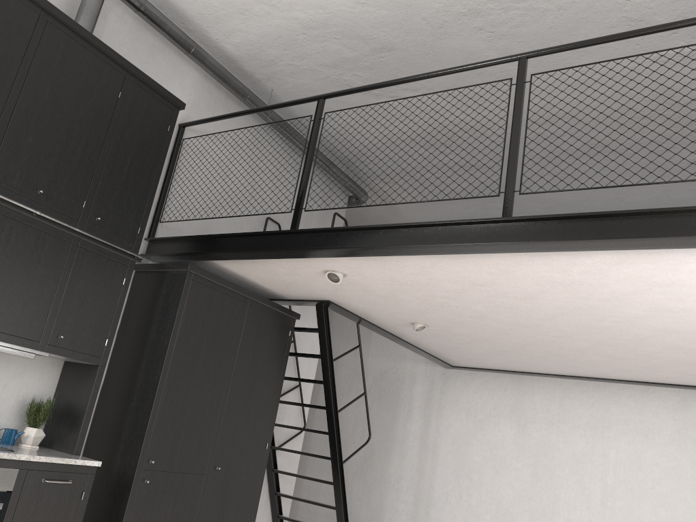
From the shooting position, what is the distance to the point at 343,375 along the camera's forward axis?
833 centimetres

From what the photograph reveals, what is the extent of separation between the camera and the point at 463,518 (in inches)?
270

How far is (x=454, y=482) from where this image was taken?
7.05 m

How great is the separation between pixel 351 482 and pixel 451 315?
376cm

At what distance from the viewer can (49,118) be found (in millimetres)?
3745

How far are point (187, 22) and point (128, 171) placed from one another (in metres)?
1.64

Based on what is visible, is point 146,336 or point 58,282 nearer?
point 58,282

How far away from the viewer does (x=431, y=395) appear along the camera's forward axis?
7.56m

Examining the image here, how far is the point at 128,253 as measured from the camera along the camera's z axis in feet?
13.7

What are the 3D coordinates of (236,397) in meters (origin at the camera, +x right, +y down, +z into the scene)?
(-0.89, 1.05, 4.81)

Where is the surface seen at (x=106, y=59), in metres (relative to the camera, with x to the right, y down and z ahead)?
(-1.64, -1.40, 4.09)

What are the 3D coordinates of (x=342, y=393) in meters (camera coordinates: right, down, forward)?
(-0.07, 1.74, 8.24)

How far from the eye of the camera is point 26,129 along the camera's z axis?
3619mm

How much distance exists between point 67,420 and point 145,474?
2.06ft

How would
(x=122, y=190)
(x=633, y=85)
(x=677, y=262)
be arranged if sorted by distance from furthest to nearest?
(x=633, y=85), (x=122, y=190), (x=677, y=262)

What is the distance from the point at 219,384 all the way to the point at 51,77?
7.99ft

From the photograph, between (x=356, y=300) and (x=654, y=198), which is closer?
(x=356, y=300)

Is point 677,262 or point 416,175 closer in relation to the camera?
point 677,262

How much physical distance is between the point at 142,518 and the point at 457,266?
8.79 ft

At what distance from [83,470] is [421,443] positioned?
4.60m

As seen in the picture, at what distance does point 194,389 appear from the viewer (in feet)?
14.6

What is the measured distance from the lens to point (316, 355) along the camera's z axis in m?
5.47

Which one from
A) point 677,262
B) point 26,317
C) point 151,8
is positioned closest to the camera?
point 677,262
